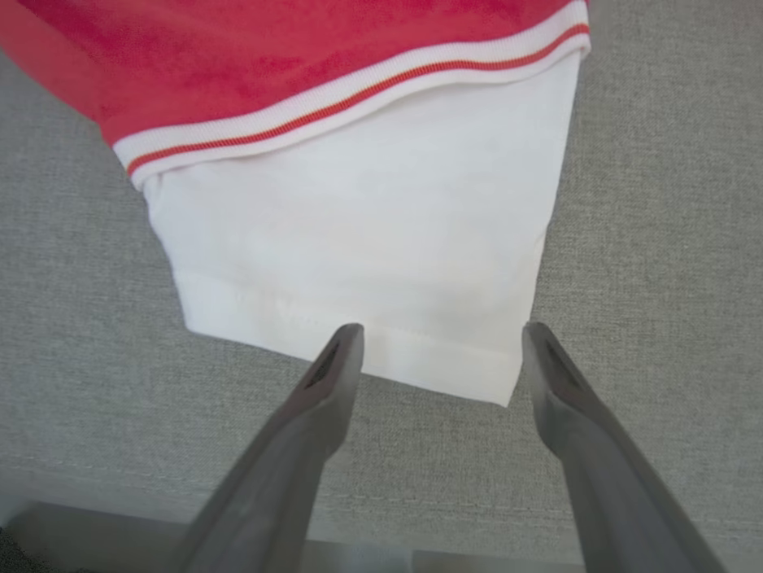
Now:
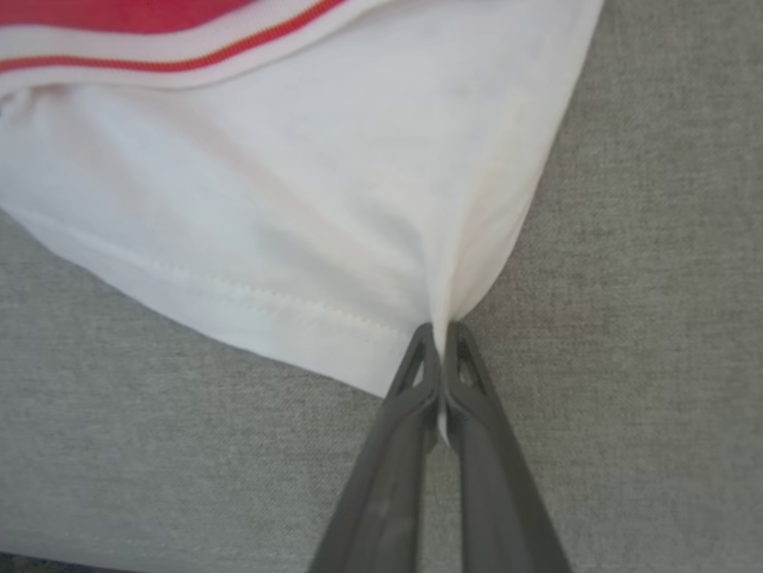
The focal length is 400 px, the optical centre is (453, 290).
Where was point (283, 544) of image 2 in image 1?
hidden
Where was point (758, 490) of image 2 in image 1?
hidden
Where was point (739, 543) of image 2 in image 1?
hidden
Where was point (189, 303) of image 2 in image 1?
[213, 280]
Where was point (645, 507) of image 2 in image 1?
[527, 461]
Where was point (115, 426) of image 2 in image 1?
[132, 369]
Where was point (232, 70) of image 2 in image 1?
[272, 119]
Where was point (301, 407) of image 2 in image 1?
[287, 366]
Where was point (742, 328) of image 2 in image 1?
[599, 339]
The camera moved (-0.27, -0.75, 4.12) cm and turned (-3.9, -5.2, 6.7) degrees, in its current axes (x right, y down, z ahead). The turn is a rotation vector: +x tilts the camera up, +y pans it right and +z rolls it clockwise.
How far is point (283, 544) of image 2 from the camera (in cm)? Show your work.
Match in image 1: hidden, so can't triangulate
Depth ~ 10.7 cm
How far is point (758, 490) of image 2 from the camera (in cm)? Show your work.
Match in image 1: hidden, so can't triangulate
Depth ~ 9.2 cm
